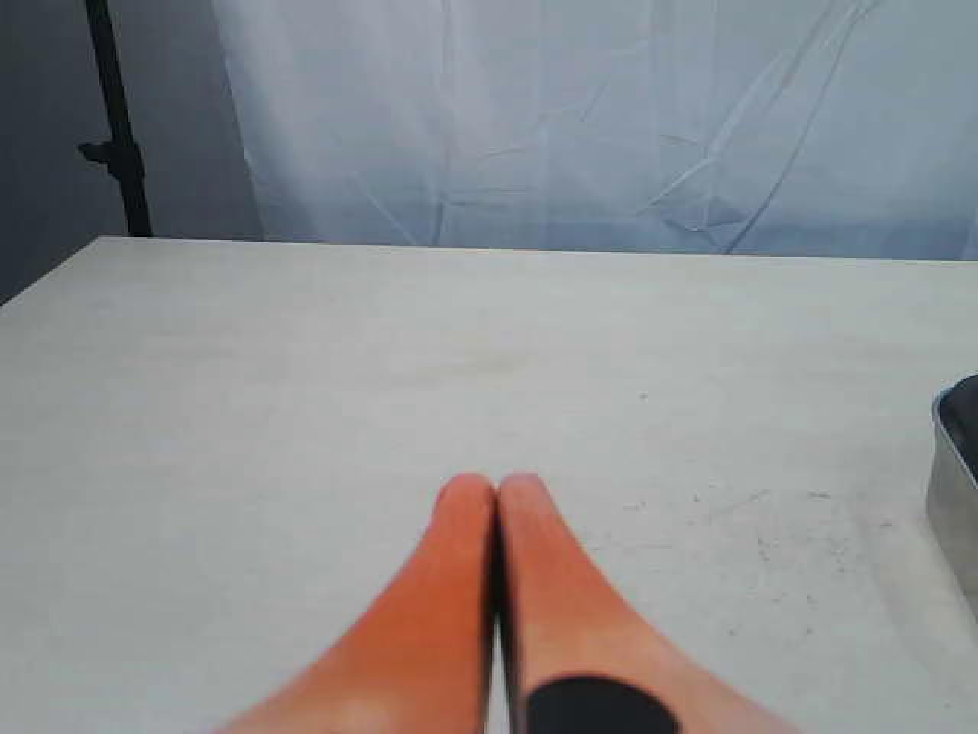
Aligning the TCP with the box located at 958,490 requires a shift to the right.
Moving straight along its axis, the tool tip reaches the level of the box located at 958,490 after 7 inches.
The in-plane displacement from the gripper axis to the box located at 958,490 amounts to 8 inches to the right and 4 inches down.
